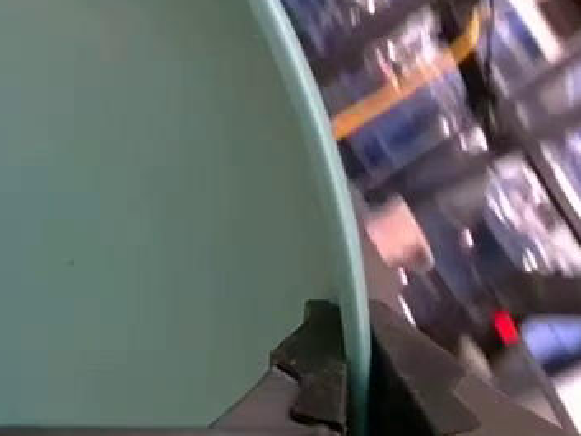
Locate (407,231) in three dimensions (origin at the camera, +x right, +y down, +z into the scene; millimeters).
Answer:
(235, 27, 1077)

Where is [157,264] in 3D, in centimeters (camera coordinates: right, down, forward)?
(-3.4, 1.2, 13.6)

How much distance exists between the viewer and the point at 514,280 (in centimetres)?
48.7

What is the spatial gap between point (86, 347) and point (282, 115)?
0.313 ft

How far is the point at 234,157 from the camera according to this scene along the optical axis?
11.3 cm

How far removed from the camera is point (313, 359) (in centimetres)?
7.5

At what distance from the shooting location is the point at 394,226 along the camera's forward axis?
107.9 centimetres

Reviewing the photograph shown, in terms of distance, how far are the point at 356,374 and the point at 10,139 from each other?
11.4 cm

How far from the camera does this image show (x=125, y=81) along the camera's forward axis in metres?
0.122

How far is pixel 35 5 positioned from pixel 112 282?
2.79 inches

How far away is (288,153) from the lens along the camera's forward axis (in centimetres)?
10.3

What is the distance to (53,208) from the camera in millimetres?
145

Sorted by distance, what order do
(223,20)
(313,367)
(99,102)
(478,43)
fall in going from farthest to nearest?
(478,43), (99,102), (223,20), (313,367)

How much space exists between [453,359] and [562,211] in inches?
134.16

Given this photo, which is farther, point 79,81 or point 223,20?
point 79,81

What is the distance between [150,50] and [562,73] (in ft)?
10.518

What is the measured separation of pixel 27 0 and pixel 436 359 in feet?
0.394

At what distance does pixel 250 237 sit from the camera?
117 mm

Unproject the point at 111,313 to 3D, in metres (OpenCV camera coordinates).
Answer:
(-0.050, 0.026, 0.147)

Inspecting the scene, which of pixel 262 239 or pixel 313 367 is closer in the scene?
pixel 313 367

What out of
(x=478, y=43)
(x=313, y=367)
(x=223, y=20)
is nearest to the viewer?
(x=313, y=367)

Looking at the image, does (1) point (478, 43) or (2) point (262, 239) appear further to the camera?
(1) point (478, 43)

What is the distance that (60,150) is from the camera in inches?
5.44
